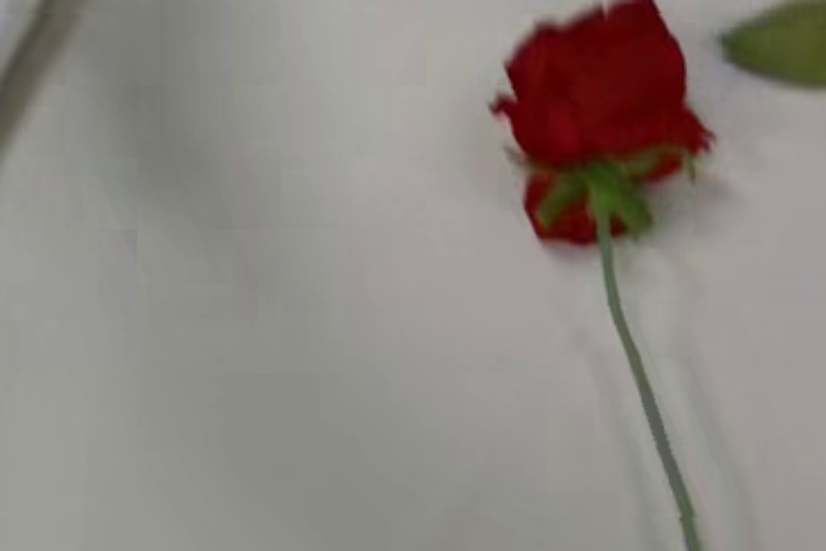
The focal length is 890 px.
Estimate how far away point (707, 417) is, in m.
0.366
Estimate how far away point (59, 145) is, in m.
0.576
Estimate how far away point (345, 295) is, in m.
0.456
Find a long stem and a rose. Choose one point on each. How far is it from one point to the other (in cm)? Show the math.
Long stem: pixel (694, 549), depth ≈ 35.7 cm
Rose: pixel (620, 86), depth ≈ 34.8 cm
Gap across the image ≈ 18.8 cm
Depth gap = 35.7 − 34.8 = 0.9 cm
Distance = √(gap across the image² + depth gap²) = √(18.8² + 0.9²) = 18.8 cm
